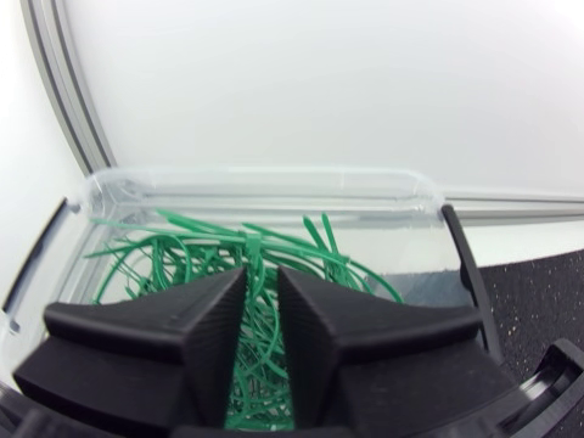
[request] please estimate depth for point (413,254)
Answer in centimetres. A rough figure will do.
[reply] Looks like 35 centimetres.
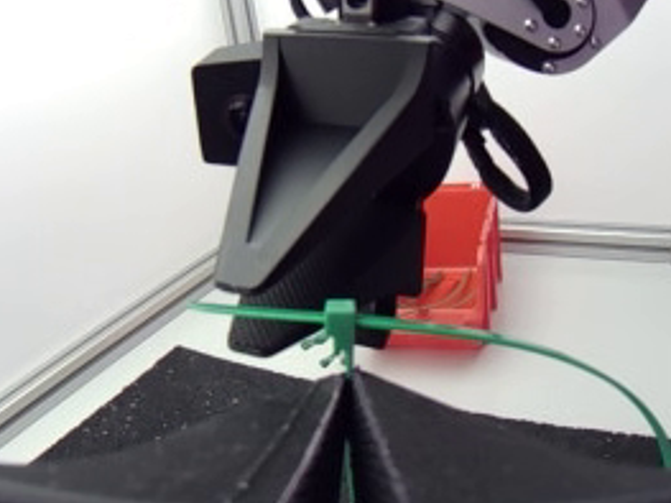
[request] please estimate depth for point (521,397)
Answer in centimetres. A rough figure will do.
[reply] Looks like 52 centimetres.
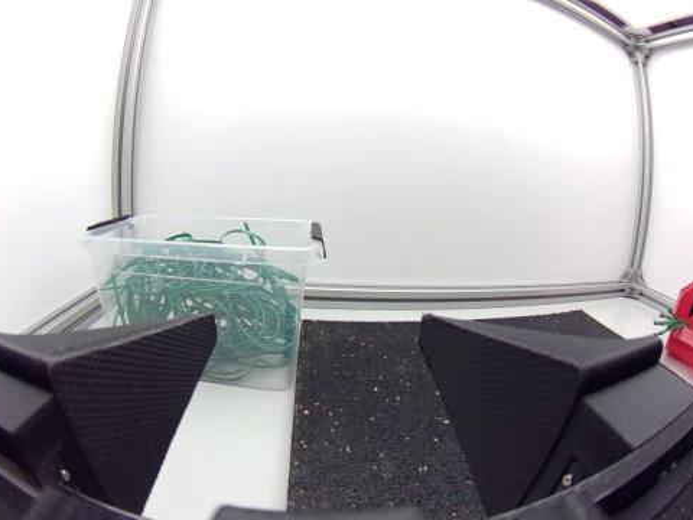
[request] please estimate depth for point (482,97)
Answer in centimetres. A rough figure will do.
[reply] Looks like 58 centimetres.
